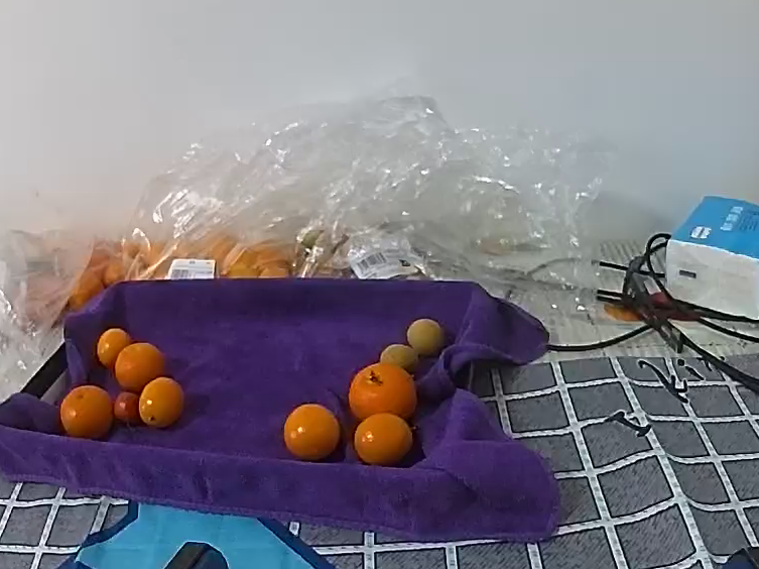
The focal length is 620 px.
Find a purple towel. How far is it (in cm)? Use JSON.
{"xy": [252, 348], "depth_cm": 45.6}
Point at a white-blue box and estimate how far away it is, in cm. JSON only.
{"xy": [723, 252], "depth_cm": 47.2}
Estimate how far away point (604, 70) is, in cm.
53.5
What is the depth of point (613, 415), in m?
0.385
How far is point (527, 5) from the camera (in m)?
0.498
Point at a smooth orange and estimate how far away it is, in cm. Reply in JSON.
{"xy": [381, 388], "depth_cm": 36.6}
